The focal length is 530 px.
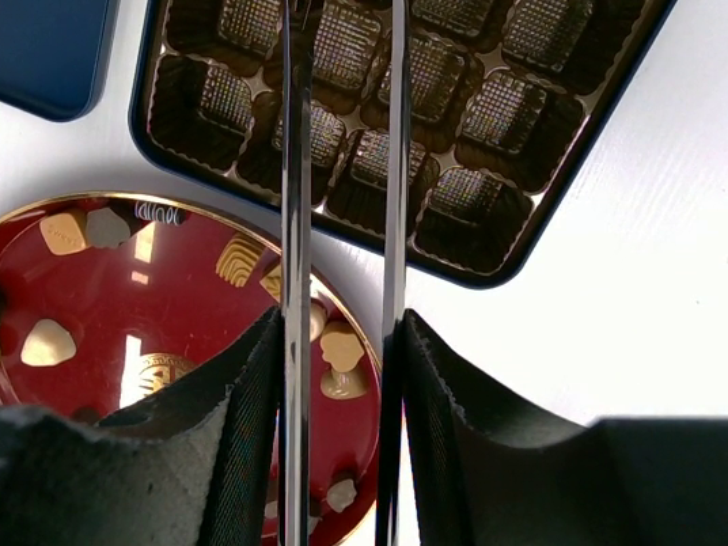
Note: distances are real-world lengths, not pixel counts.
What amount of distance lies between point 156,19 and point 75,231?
0.14 meters

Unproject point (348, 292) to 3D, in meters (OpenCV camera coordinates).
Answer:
(-0.009, 0.011, 0.312)

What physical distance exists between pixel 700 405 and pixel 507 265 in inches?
7.09

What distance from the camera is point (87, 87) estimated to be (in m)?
0.27

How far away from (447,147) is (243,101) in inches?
4.24

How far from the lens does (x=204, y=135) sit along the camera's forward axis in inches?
9.98

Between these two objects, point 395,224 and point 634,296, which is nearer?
point 395,224

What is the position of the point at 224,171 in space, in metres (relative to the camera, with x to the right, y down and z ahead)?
(-0.062, -0.045, 0.234)

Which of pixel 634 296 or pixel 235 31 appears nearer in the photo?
pixel 235 31

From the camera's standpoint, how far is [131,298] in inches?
12.79

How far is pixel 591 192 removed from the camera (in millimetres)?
272

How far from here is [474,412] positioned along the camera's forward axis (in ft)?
0.26

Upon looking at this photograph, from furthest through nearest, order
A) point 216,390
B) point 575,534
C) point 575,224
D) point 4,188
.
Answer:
point 4,188, point 575,224, point 216,390, point 575,534

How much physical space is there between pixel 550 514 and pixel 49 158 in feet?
1.07

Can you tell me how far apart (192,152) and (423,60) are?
0.382 ft

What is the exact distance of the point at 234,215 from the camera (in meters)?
0.29

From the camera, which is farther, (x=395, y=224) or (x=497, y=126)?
(x=497, y=126)

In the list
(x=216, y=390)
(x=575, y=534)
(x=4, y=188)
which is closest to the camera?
(x=575, y=534)

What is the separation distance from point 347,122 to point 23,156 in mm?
201

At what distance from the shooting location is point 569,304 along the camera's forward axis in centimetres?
30.1

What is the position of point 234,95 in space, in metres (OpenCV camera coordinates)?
(-0.065, -0.089, 0.261)

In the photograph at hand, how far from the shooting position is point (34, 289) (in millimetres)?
329

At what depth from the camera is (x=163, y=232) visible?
0.990 feet
